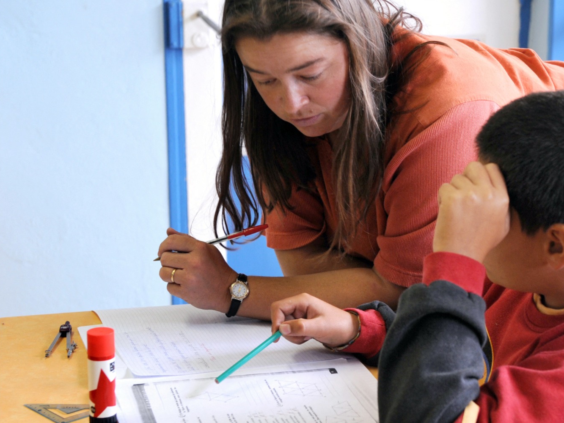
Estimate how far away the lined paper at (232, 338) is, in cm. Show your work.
Edges: (97, 312), (338, 357)
Physical span parallel to the image plane ≈ 31.6 cm
Span in the image = √((338 - 97)² + (357 - 312)²) = 245 px
Focal length ≈ 1750 px
Depth = focal length × physical span / span in the image = 1750 × 31.6 / 245 = 225.7 cm
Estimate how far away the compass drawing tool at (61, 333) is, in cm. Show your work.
Edges: (68, 321), (46, 357)
Physical span parallel to the image plane ≈ 5.4 cm
Span in the image = √((68 - 46)² + (357 - 321)²) = 42 px
Depth = focal length × physical span / span in the image = 1750 × 5.4 / 42 = 225.0 cm
